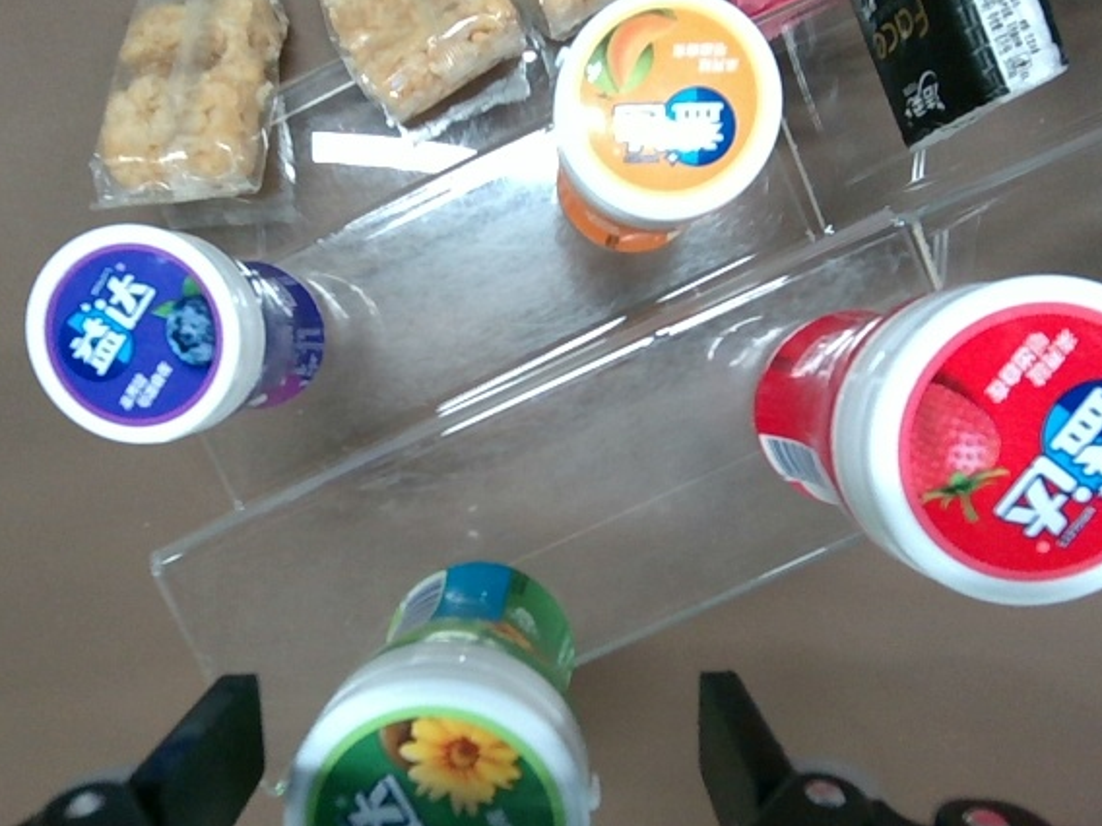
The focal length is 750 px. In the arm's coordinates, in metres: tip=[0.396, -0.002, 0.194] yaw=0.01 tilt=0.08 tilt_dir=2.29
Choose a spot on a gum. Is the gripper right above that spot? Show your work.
Gum: pixel (445, 782)
Going straight down, the gripper lands at: (487, 680)
Gap right in the image ≈ -0.004 m
Gap up in the image ≈ -0.006 m
Image right, in the arm's axes = (cos(yaw), sin(yaw)) = (cos(0.01), sin(0.01)) = (1.000, 0.010)
Image up, in the arm's axes = (-sin(yaw), cos(yaw)) = (-0.010, 1.000)
Move = gap right × image right + gap up × image up = -0.004 × (1.000, 0.010) + (-0.006) × (-0.010, 1.000) = (-0.004, -0.006) m
New position = tip + move = (0.396, -0.002) + (-0.004, -0.006) = (0.392, -0.008) m
Distance to move = √((-0.004)² + (-0.006)²) = 0.007 m
Lined up (within 0.02 m)? 0.007 < 0.02, so yes
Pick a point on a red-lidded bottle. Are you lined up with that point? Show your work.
Red-lidded bottle: pixel (990, 444)
Going straight down, the gripper lands at: (487, 680)
Gap right in the image ≈ 0.087 m
Gap up in the image ≈ 0.051 m
Image right, in the arm's axes = (cos(yaw), sin(yaw)) = (cos(0.01), sin(0.01)) = (1.000, 0.010)
Image up, in the arm's axes = (-sin(yaw), cos(yaw)) = (-0.010, 1.000)
Move = gap right × image right + gap up × image up = 0.087 × (1.000, 0.010) + 0.051 × (-0.010, 1.000) = (0.086, 0.052) m
New position = tip + move = (0.396, -0.002) + (0.086, 0.052) = (0.482, 0.050) m
Distance to move = √(0.086² + 0.052²) = 0.100 m
Lined up (within 0.02 m)? 0.100 ≥ 0.02, so no
